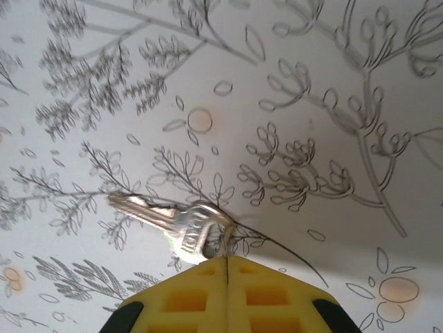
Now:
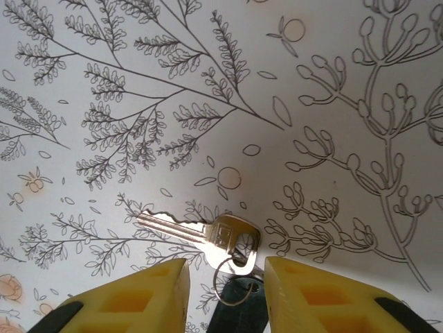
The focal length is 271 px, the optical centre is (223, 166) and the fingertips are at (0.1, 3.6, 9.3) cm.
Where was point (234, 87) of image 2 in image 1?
[204, 17]
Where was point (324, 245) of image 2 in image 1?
[299, 192]
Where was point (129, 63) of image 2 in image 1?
out of view
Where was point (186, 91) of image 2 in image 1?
[152, 22]
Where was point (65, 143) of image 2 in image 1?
[23, 88]
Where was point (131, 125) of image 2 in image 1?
[93, 64]
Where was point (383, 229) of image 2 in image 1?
[361, 172]
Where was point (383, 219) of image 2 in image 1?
[361, 161]
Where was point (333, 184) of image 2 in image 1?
[309, 124]
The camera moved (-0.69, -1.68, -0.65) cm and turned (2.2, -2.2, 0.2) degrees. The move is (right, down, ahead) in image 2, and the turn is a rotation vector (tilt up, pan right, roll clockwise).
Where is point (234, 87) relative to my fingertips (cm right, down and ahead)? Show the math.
Same point in image 1: (204, 17)
Lens distortion: small
Corrected for the turn = (204, 17) rotated by (-2.2, 2.2, -0.2) degrees = (214, 31)
Disparity in y = 31 - 87 = -56 px
Pixels from centre = 31 - 166 = -135 px
Depth = (focal length * move down - pixels from centre * move ahead) / disparity = (271 * (-1.68) - (-135) * (-0.65)) / (-56) = (-455.28 - 87.75) / (-56) = -543.03 / (-56) = 9.7 cm
Right of the camera = (x - centre x) * depth / focal length = (234 - 223) * 9.7 / 271 = 0.4 cm
Down from the camera = (y - centre y) * depth / focal length = (87 - 166) * 9.7 / 271 = -2.8 cm
From the fingertips = (right, down, depth) - fingertips = (0.4, -2.8, 9.7) - (0.1, 3.6, 9.3) = (0.3, -6.4, 0.4) cm
Would closing now pinch that exact spot? no
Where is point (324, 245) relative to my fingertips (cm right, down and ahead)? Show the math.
Same point in image 1: (299, 192)
Lens distortion: small
Corrected for the turn = (299, 192) rotated by (-2.2, 2.2, -0.2) degrees = (311, 203)
Disparity in y = 203 - 245 = -42 px
Pixels from centre = 203 - 166 = 37 px
Depth = (focal length * move down - pixels from centre * move ahead) / disparity = (271 * (-1.68) - 37 * (-0.65)) / (-42) = (-455.28 - (-24.05)) / (-42) = -431.23 / (-42) = 10.3 cm
Right of the camera = (x - centre x) * depth / focal length = (324 - 223) * 10.3 / 271 = 3.8 cm
Down from the camera = (y - centre y) * depth / focal length = (245 - 166) * 10.3 / 271 = 3.0 cm
From the fingertips = (right, down, depth) - fingertips = (3.8, 3.0, 10.3) - (0.1, 3.6, 9.3) = (3.7, -0.6, 1.0) cm
Would closing now pinch that exact spot? maybe
